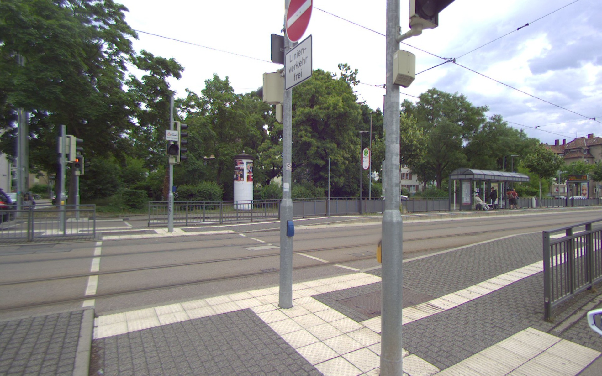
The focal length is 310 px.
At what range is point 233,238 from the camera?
9.15m

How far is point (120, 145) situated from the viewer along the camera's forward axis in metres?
24.5

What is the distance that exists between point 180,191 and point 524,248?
19439mm

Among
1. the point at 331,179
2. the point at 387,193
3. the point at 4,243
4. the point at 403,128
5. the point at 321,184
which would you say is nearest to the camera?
the point at 387,193

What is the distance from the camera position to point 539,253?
351 cm

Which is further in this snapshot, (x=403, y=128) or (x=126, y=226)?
(x=403, y=128)

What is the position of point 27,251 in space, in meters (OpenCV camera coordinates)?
(-6.24, 1.34, 6.97)

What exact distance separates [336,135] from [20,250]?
2321cm

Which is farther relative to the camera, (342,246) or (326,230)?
(326,230)

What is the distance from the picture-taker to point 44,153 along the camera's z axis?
1997 centimetres

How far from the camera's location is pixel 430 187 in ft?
122

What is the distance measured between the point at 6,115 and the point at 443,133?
3840 cm

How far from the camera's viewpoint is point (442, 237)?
31.8 feet

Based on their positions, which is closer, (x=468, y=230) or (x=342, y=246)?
(x=342, y=246)

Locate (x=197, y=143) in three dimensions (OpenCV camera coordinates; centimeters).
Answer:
(-815, -349, 2375)

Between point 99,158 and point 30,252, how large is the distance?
2580cm

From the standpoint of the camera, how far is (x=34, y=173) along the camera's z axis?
201 feet

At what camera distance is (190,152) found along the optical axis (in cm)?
2292

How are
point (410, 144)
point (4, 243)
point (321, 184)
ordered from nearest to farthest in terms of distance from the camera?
1. point (4, 243)
2. point (410, 144)
3. point (321, 184)

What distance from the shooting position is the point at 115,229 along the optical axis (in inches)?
411

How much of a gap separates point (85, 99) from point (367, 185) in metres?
21.7

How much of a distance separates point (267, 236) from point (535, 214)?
18908mm

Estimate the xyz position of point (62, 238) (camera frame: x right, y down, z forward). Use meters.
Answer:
(-6.80, 1.30, 8.71)
